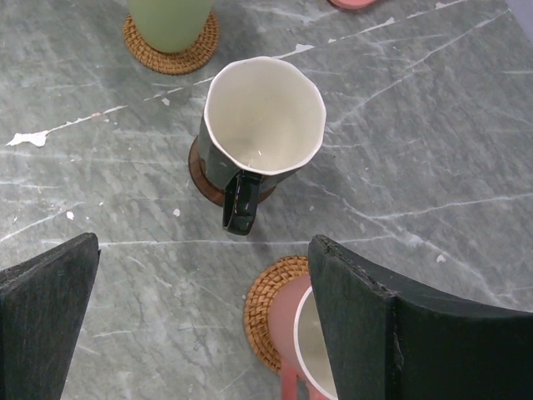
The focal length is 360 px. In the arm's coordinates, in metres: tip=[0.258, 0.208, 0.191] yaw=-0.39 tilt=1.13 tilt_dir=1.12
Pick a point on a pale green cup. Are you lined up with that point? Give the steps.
Pale green cup: at (169, 20)
Spot straight below the gripper: (185, 270)
Error right in the image ≈ -0.021 m
Error up in the image ≈ 0.203 m
Image right, in the arm's axes = (cos(yaw), sin(yaw)) = (cos(-0.39), sin(-0.39)) = (0.925, -0.380)
Image up, in the arm's axes = (-sin(yaw), cos(yaw)) = (0.380, 0.925)
Move = error right × image right + error up × image up = -0.021 × (0.925, -0.380) + 0.203 × (0.380, 0.925) = (0.058, 0.196) m
New position = tip + move = (0.258, 0.208) + (0.058, 0.196) = (0.316, 0.404) m
Length of the move = √(0.058² + 0.196²) = 0.204 m
Lined up (within 0.02 m)? 0.204 ≥ 0.02, so no
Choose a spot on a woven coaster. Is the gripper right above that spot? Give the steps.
Woven coaster: at (289, 267)
Spot straight below the gripper: (185, 270)
Error right in the image ≈ 0.096 m
Error up in the image ≈ 0.004 m
Image right, in the arm's axes = (cos(yaw), sin(yaw)) = (cos(-0.39), sin(-0.39)) = (0.925, -0.380)
Image up, in the arm's axes = (-sin(yaw), cos(yaw)) = (0.380, 0.925)
Move = error right × image right + error up × image up = 0.096 × (0.925, -0.380) + 0.004 × (0.380, 0.925) = (0.090, -0.033) m
New position = tip + move = (0.258, 0.208) + (0.090, -0.033) = (0.348, 0.175) m
Length of the move = √(0.090² + (-0.033)²) = 0.096 m
Lined up (within 0.02 m)? 0.096 ≥ 0.02, so no
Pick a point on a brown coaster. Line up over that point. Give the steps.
Brown coaster: at (181, 62)
Spot straight below the gripper: (185, 270)
Error right in the image ≈ -0.008 m
Error up in the image ≈ 0.206 m
Image right, in the arm's axes = (cos(yaw), sin(yaw)) = (cos(-0.39), sin(-0.39)) = (0.925, -0.380)
Image up, in the arm's axes = (-sin(yaw), cos(yaw)) = (0.380, 0.925)
Move = error right × image right + error up × image up = -0.008 × (0.925, -0.380) + 0.206 × (0.380, 0.925) = (0.071, 0.194) m
New position = tip + move = (0.258, 0.208) + (0.071, 0.194) = (0.329, 0.402) m
Length of the move = √(0.071² + 0.194²) = 0.207 m
Lined up to begin with (within 0.02 m)? 0.207 ≥ 0.02, so no
